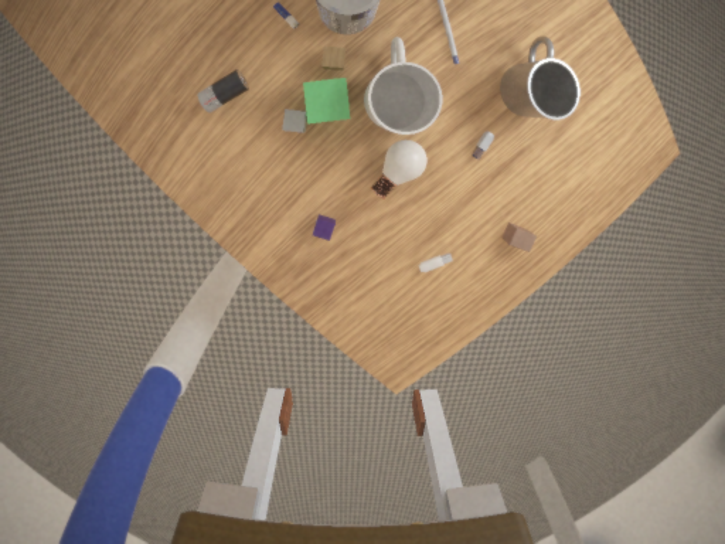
Question: What's the depth to the bulb at (400,166) in mm? Digits only.
Answer: 433

Question: distance camera the cube at (323,227)
Measure in mm. Digits only.
Answer: 488

Question: How far apart are the mug at (402,95) and the battery at (223,91) in real space, point to point in mm? Digits only.
Answer: 233

Question: From the camera, how far is the plug at (435,262) in mm? Digits only.
Answer: 533

Question: closest to cam between point (149,123) and point (462,475)?
Answer: point (149,123)

Question: Say how far the cube at (323,227) is from point (145,139). Measure in mm. Digits only.
Answer: 299

Question: What's the depth to point (670,230) in mm? Digits only.
Answer: 1491

